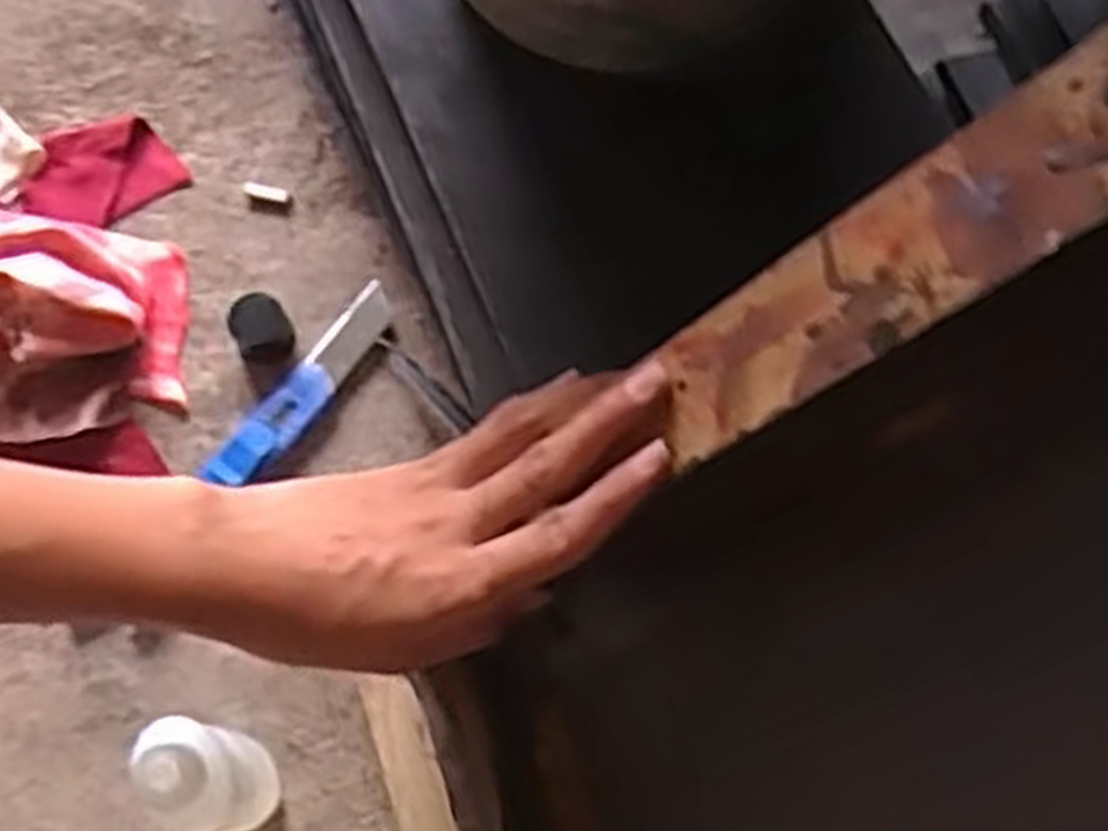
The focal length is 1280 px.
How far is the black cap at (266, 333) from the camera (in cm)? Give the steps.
Edges: (262, 291), (263, 367)
True size ≈ 3.2 cm
Size in the image = √((263 - 262)² + (367 - 291)²) = 76 px
Depth = focal length × true size / size in the image = 1280 × 3.2 / 76 = 53.9 cm
